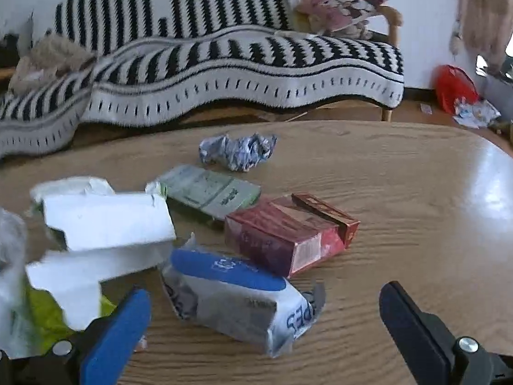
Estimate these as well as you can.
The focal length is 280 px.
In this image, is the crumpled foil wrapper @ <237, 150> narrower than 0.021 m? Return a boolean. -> False
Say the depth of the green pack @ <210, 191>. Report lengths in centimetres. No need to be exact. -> About 26 cm
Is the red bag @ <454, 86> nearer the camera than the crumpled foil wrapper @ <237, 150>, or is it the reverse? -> The crumpled foil wrapper
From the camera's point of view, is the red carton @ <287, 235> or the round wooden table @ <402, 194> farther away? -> The round wooden table
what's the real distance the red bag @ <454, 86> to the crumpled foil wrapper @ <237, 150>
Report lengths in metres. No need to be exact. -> About 2.07 m
